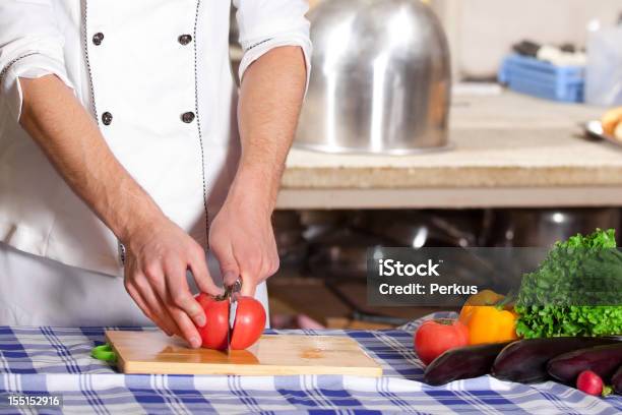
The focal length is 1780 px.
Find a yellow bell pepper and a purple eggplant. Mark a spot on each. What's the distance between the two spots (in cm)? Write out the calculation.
Yellow bell pepper: at (488, 319), depth ≈ 222.7 cm
Purple eggplant: at (538, 356), depth ≈ 215.4 cm
Gap in the image plane ≈ 6.6 cm
Depth gap = 222.7 − 215.4 = 7.3 cm
Straight-line distance = √(gap in the image plane² + depth gap²) = √(6.6² + 7.3²) = 9.8 cm
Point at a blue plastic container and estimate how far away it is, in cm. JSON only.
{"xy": [543, 78], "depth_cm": 430.0}
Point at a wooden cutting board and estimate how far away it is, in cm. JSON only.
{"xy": [242, 361], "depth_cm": 217.1}
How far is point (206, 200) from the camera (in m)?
2.571
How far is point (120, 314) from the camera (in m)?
2.582
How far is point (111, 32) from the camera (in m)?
2.479
